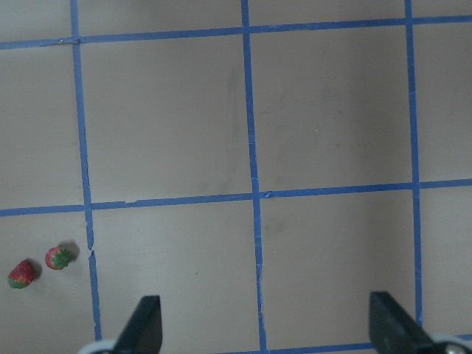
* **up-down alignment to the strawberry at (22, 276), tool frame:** Down: 4.3 inches
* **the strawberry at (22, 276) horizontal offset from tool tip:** Left: 12.3 inches
